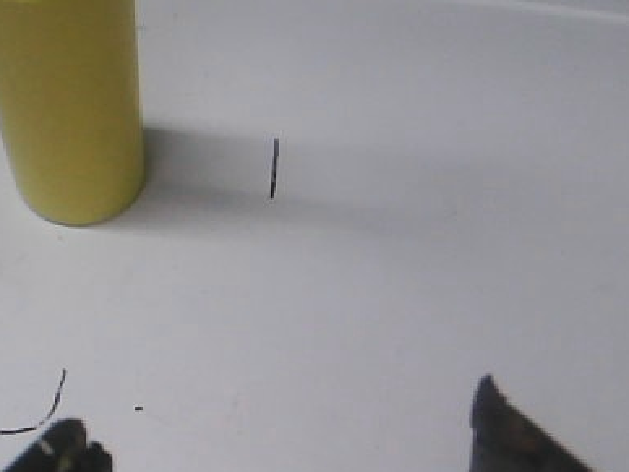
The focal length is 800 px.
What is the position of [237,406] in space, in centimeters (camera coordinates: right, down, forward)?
(-3.3, 7.4, 34.4)

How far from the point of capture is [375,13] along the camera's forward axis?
0.49 meters

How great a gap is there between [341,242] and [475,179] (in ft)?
0.28

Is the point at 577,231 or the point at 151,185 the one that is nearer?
the point at 151,185

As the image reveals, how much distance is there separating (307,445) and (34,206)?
168 millimetres

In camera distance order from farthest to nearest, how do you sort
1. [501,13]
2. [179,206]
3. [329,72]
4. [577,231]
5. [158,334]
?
1. [501,13]
2. [329,72]
3. [577,231]
4. [179,206]
5. [158,334]

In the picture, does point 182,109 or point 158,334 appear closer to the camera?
point 158,334

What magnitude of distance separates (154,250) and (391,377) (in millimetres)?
126

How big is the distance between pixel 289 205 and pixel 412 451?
136mm

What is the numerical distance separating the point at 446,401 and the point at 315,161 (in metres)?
0.14

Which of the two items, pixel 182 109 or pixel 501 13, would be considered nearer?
pixel 182 109

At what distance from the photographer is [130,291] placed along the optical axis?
36.5 centimetres

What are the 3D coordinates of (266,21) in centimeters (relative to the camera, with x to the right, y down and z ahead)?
(-2.8, -12.5, 47.1)

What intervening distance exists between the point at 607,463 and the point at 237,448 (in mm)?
162

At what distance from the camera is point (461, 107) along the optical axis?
458 millimetres

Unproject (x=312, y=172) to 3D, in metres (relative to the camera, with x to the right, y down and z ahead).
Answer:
(-0.001, -0.033, 0.418)

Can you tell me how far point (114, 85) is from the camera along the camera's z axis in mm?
313

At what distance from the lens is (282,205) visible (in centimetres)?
40.5

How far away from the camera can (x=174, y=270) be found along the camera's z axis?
375 mm

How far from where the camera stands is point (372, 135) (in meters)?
0.44

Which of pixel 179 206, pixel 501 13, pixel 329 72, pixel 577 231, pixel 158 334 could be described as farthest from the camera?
pixel 501 13

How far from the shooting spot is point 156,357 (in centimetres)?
35.0

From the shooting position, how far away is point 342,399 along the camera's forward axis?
0.35 meters
